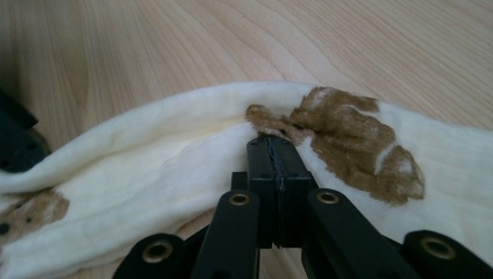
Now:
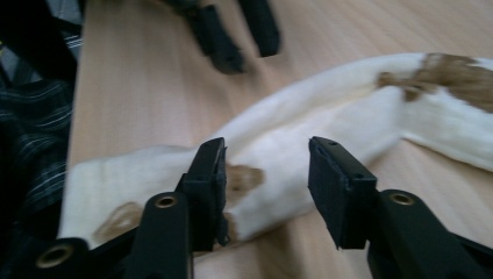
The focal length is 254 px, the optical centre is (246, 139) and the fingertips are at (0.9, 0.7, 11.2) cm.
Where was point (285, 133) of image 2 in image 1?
[122, 162]
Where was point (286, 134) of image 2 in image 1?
[123, 164]
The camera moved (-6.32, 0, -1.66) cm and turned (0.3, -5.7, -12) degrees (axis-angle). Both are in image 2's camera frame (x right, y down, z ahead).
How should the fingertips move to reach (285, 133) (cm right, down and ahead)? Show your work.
Same point in image 1: (122, 162)
Lens distortion: small
Without the rotation = (122, 162) rotated by (-0.3, 5.7, 12) degrees = (150, 140)
Parallax in x = 150 - 285 = -135 px
Pixels from centre = 150 - 246 = -96 px
Depth = (focal length · move right - pixels from centre · move ahead) / parallax = (254 · (-6.32) - (-96) · (-1.66)) / (-135) = (-1605.28 - 159.36) / (-135) = -1764.64 / (-135) = 13.1 cm
Right of the camera = (x - centre x) · depth / focal length = (285 - 246) · 13.1 / 254 = 2.0 cm
Down from the camera = (y - centre y) · depth / focal length = (133 - 139) · 13.1 / 254 = -0.3 cm
From the fingertips = (right, down, depth) - fingertips = (2.0, -0.3, 13.1) - (0.9, 0.7, 11.2) = (1.1, -1.0, 1.9) cm
Would closing now pinch that exact spot? no
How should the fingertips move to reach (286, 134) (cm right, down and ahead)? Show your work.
Same point in image 1: (123, 164)
Lens distortion: small
Without the rotation = (123, 164) rotated by (-0.3, 5.7, 12) degrees = (150, 142)
Parallax in x = 150 - 286 = -136 px
Pixels from centre = 150 - 246 = -96 px
Depth = (focal length · move right - pixels from centre · move ahead) / parallax = (254 · (-6.32) - (-96) · (-1.66)) / (-136) = (-1605.28 - 159.36) / (-136) = -1764.64 / (-136) = 13.0 cm
Right of the camera = (x - centre x) · depth / focal length = (286 - 246) · 13.0 / 254 = 2.0 cm
Down from the camera = (y - centre y) · depth / focal length = (134 - 139) · 13.0 / 254 = -0.3 cm
From the fingertips = (right, down, depth) - fingertips = (2.0, -0.3, 13.0) - (0.9, 0.7, 11.2) = (1.1, -1.0, 1.8) cm
Would closing now pinch that exact spot? no
